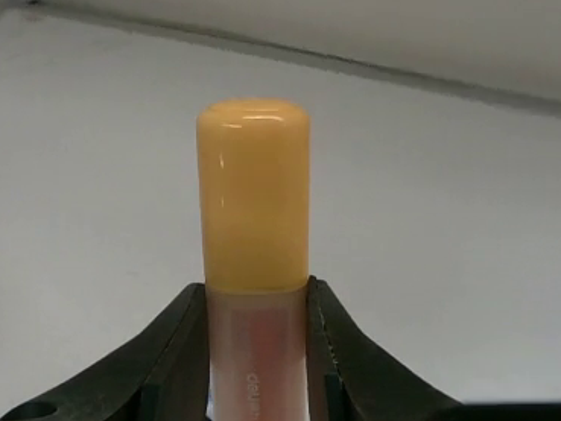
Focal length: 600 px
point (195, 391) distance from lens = 4.4 inches
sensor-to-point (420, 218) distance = 20.2 inches
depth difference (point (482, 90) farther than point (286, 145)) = 17.6 inches
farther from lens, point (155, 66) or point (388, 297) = point (155, 66)
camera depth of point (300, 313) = 5.5 inches
